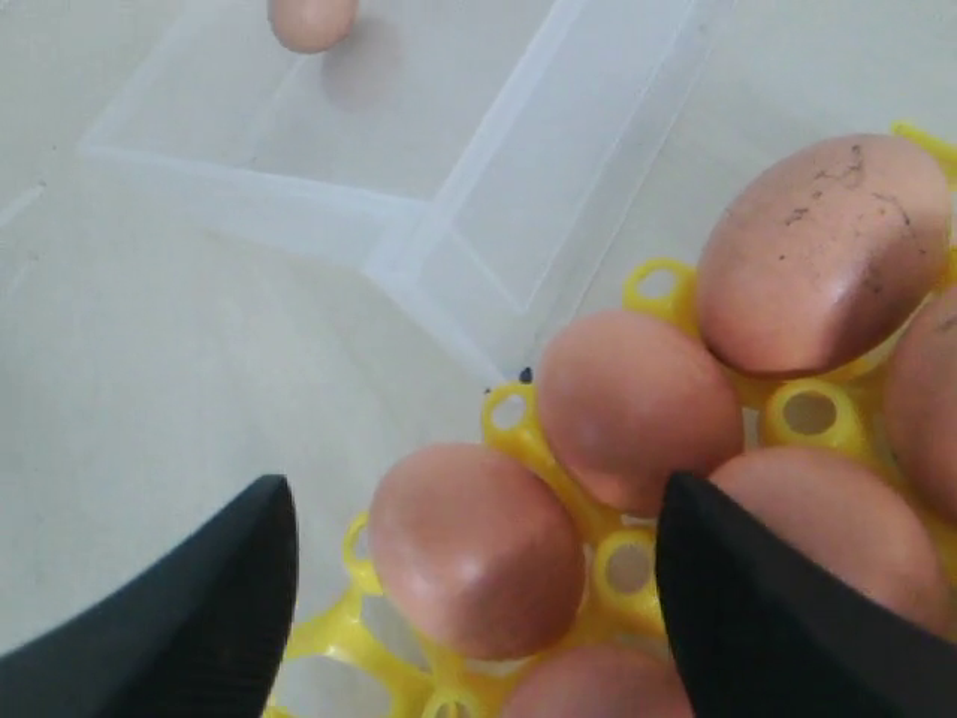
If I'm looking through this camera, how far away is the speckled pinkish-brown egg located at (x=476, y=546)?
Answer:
15.0cm
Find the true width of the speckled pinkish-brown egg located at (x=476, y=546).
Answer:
4.9cm
